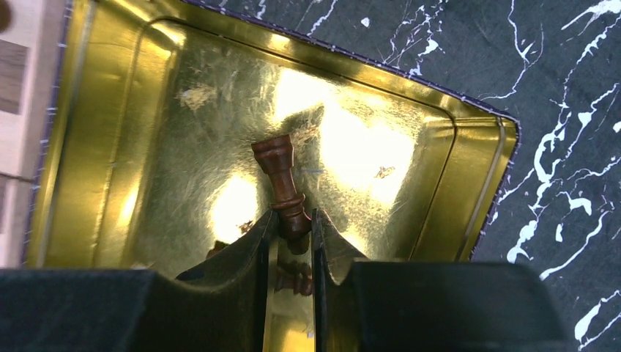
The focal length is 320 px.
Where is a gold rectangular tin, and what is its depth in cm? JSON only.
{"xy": [190, 83], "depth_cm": 15.8}
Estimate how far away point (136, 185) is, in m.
0.165
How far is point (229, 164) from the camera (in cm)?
16.6
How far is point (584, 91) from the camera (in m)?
0.174
